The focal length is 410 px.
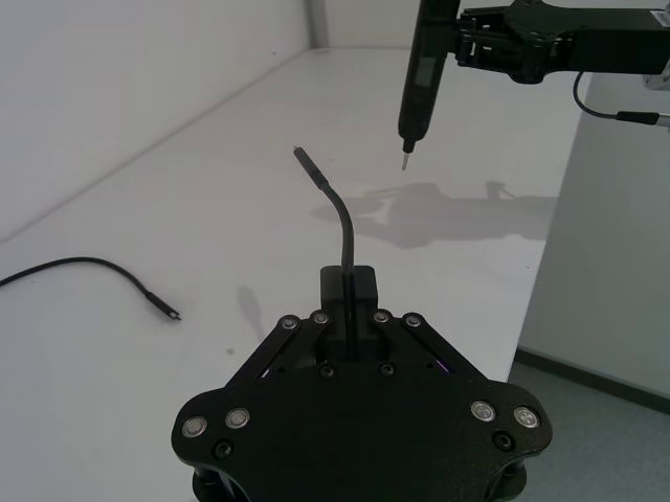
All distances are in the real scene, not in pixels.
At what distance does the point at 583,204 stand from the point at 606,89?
0.724ft

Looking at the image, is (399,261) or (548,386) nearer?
(399,261)

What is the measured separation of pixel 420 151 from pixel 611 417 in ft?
3.021

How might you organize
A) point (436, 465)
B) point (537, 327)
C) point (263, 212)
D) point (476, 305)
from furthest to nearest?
point (537, 327) > point (263, 212) > point (476, 305) > point (436, 465)

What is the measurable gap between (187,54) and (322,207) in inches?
14.39

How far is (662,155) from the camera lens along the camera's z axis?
27.22 inches

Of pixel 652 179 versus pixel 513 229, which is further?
pixel 652 179

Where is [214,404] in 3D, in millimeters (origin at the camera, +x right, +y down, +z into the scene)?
(-30, 38, 103)

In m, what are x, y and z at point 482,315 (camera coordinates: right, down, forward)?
(0.105, 0.045, 0.291)

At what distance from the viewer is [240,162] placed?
51.2 centimetres

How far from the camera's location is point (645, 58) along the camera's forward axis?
249mm

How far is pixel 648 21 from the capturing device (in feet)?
0.813

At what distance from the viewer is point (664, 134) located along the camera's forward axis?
0.672m

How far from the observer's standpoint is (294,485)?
83 mm

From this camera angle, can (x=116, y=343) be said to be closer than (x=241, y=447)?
No

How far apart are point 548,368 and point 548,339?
3.93 inches

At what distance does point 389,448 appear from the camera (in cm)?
9.0

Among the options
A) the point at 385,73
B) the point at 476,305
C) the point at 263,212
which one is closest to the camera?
the point at 476,305

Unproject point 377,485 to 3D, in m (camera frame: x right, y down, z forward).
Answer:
(0.009, 0.047, 0.083)

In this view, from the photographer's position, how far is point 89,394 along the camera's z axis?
28.5 centimetres

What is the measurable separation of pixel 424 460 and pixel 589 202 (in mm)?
869

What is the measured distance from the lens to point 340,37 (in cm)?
83.6

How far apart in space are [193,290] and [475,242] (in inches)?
9.56
